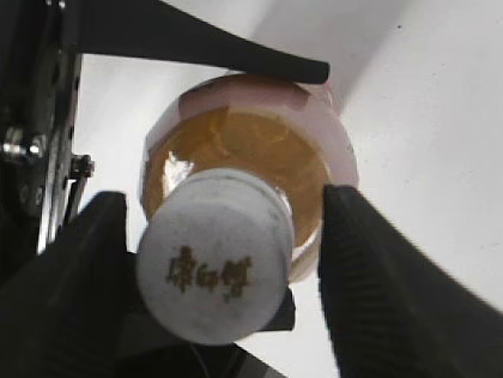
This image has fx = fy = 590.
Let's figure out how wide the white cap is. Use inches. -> 1.1 inches
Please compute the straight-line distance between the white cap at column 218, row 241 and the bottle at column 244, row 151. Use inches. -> 1.6 inches
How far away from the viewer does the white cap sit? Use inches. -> 4.3 inches
